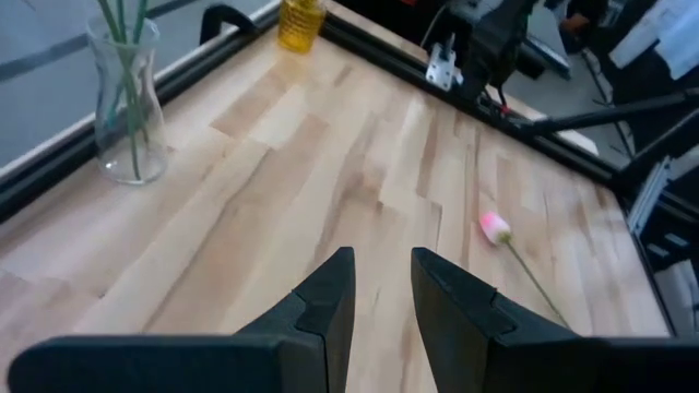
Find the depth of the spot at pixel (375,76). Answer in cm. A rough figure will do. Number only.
63

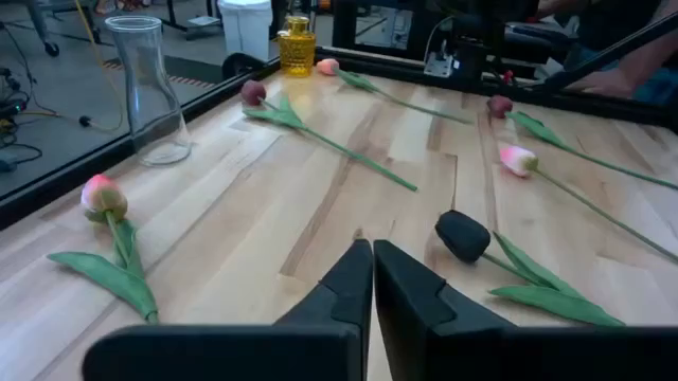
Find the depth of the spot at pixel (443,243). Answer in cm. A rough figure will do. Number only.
31

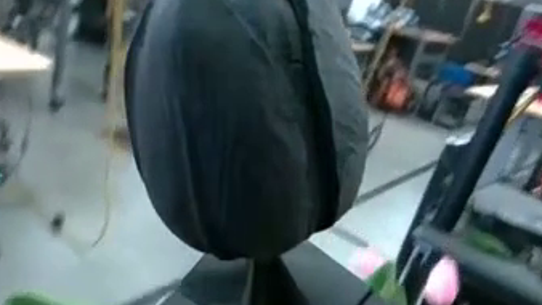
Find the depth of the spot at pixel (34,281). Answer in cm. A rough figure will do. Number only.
207

